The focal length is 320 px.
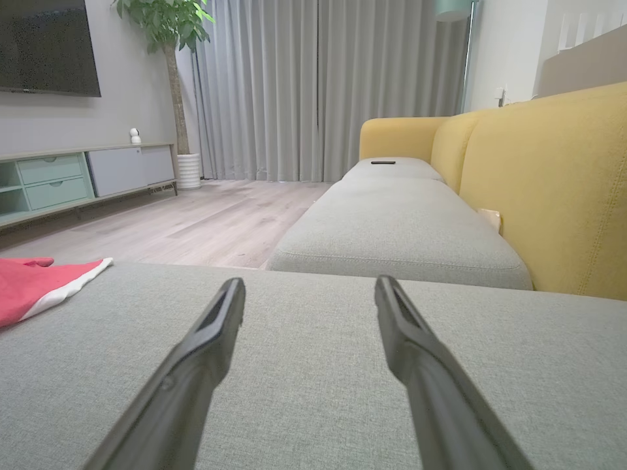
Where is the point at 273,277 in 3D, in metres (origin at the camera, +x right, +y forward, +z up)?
(-0.063, 0.495, -0.066)

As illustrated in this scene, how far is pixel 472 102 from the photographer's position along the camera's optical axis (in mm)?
2947

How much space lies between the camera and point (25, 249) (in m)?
1.736

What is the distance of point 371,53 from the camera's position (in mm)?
3538

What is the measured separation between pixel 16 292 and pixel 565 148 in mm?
958

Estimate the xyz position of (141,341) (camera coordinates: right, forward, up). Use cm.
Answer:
(-18.0, 32.2, -11.2)

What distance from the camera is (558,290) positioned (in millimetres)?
603

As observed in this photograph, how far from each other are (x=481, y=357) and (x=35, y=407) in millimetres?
399

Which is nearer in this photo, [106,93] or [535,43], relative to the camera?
[535,43]

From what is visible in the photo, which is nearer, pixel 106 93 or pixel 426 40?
pixel 106 93

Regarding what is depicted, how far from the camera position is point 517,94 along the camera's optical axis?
1.833 meters

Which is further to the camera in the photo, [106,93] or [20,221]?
[106,93]

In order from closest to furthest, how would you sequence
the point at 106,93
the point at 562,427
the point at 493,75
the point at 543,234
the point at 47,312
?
1. the point at 562,427
2. the point at 47,312
3. the point at 543,234
4. the point at 493,75
5. the point at 106,93

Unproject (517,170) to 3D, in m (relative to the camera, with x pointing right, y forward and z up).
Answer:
(0.535, 0.863, 0.168)

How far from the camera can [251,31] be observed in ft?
12.237

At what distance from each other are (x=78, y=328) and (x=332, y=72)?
12.627 ft

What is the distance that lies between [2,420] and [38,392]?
0.102 ft

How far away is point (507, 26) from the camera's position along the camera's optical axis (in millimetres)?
2116

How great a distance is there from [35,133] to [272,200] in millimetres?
1795

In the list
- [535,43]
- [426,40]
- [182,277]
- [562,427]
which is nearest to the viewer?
[562,427]

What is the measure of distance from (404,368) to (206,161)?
4.544 metres

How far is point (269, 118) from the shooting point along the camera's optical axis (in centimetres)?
395.2

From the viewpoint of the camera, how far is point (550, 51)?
5.027 feet
